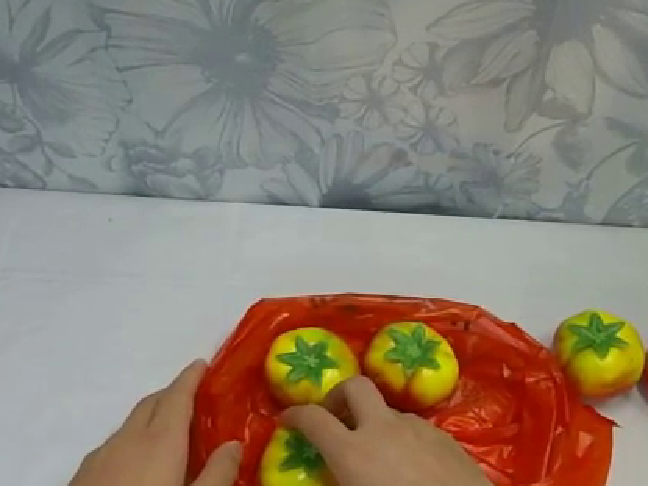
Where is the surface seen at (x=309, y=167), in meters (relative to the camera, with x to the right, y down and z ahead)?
(-0.012, -0.077, 0.673)

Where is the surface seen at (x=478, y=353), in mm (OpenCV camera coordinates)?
(123, 98, 572)

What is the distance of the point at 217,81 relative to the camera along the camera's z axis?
0.592 metres

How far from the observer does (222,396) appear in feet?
1.620

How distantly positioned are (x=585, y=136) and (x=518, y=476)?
319 mm

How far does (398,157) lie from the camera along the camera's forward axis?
0.687 m

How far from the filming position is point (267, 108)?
0.619 m

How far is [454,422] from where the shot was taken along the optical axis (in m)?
0.546

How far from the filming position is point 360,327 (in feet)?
1.908

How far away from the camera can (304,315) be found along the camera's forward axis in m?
0.581

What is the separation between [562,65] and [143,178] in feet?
1.288

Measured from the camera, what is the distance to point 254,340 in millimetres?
539

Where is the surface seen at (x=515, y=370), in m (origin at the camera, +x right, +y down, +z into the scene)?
(0.147, 0.109, 0.549)

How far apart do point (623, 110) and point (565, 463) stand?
1.035ft

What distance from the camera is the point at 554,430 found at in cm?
49.4
